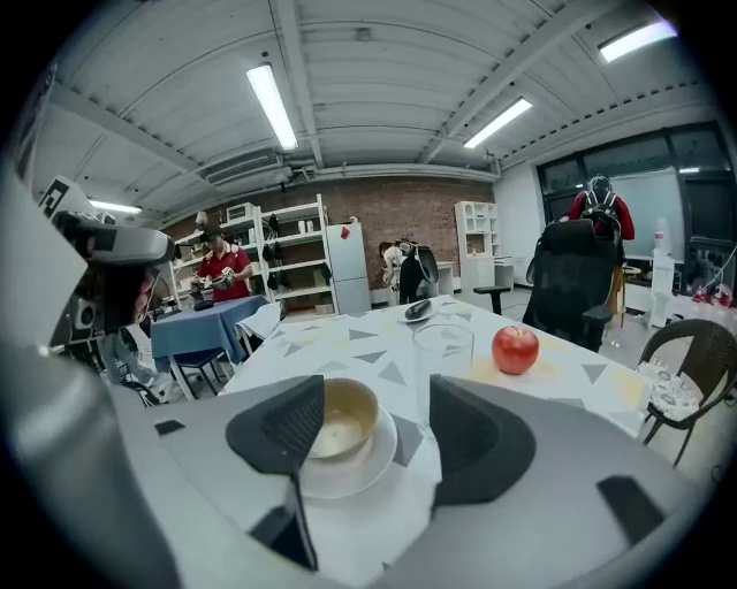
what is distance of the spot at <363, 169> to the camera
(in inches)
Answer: about 100.9in
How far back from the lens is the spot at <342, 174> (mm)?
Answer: about 2634mm
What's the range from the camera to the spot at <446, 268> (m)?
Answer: about 2.938m
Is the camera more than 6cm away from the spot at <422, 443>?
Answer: yes
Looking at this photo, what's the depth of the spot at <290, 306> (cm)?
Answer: about 303.8cm
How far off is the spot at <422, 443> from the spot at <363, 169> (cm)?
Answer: about 328.4cm
